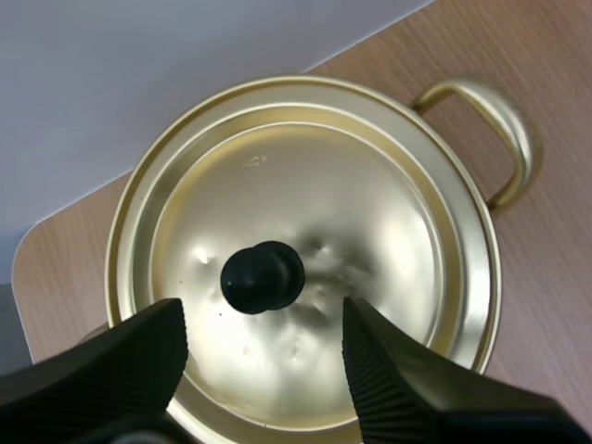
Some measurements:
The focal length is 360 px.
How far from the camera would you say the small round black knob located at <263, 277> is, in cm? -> I'd estimate 12.9 centimeters.
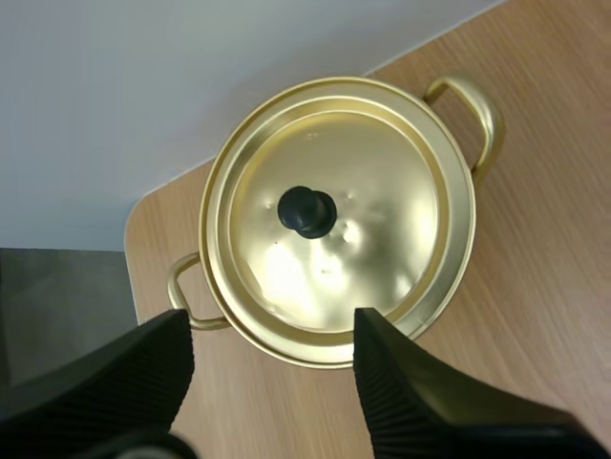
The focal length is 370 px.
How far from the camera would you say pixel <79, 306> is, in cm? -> I'd estimate 141.6 centimeters.
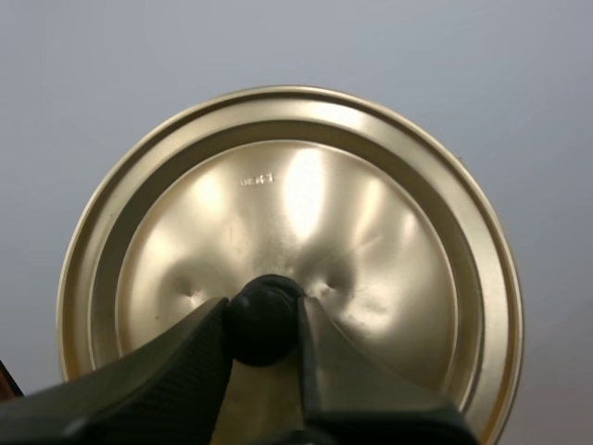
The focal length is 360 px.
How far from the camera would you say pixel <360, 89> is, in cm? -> I'd estimate 37.6 centimeters.
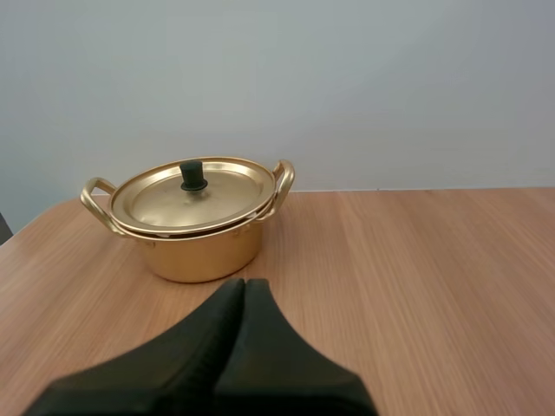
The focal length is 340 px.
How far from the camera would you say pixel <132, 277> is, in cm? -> I'd estimate 34.9 centimeters.
